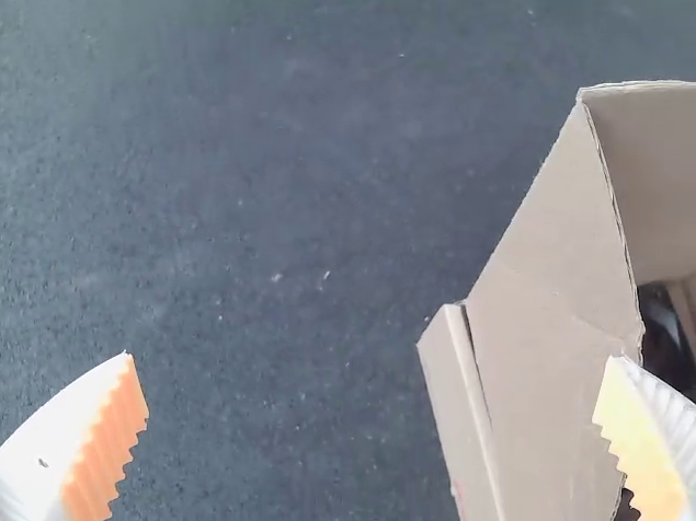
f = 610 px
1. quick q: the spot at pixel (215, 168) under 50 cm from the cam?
yes
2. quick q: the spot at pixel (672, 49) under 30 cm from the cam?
no
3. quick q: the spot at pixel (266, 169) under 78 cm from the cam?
yes
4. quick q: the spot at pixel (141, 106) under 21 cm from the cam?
no
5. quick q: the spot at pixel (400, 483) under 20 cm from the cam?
no
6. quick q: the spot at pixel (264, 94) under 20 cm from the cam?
no
